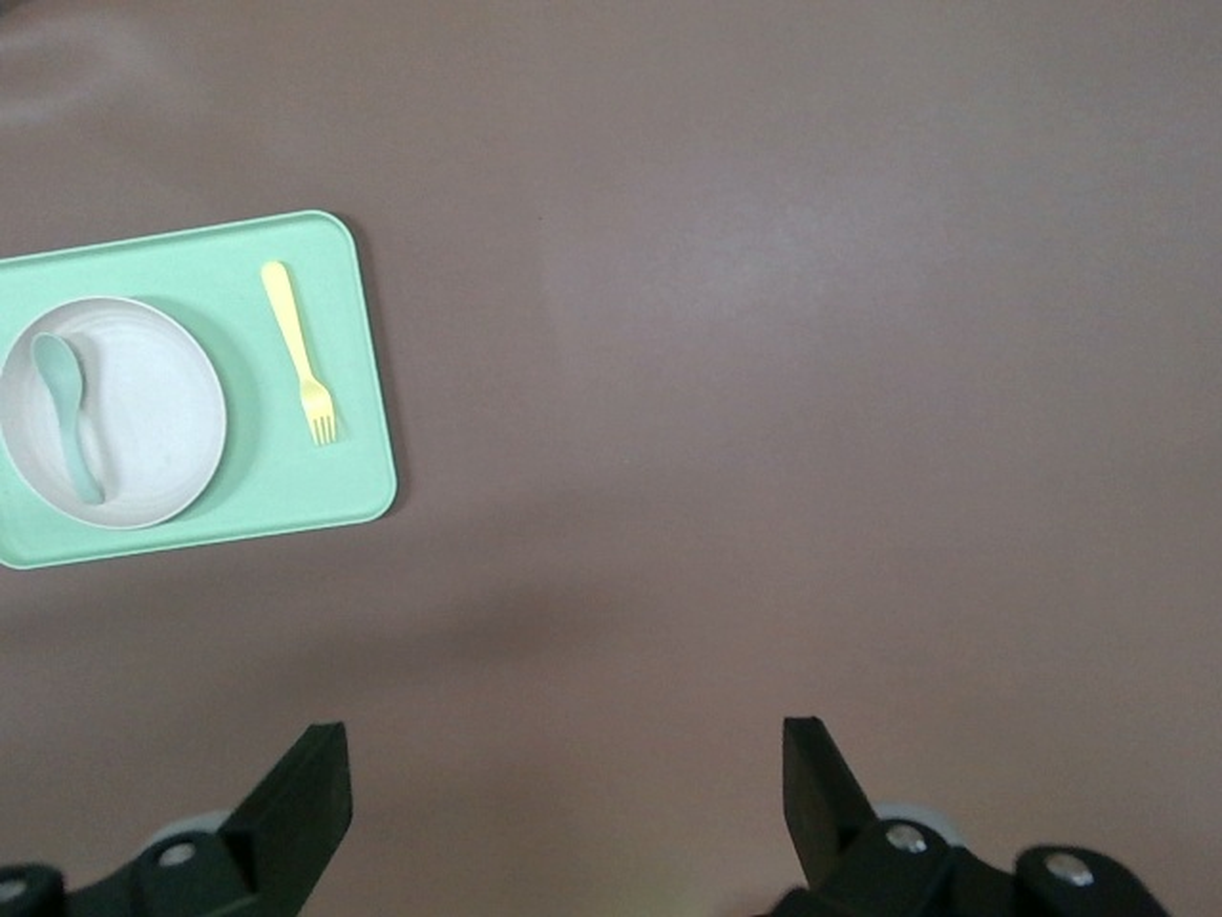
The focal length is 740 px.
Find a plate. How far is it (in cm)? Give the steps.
Position in the image: (153, 411)
Edges: (113, 298), (113, 530)
Span in pixels = 530 - 298 = 232 px
True span ≈ 20.0 cm
Depth = focal length * true span / span in pixels = 740 * 20.0 / 232 = 63.8 cm
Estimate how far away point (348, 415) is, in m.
0.635
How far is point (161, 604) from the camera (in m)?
0.664
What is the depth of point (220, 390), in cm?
62.9
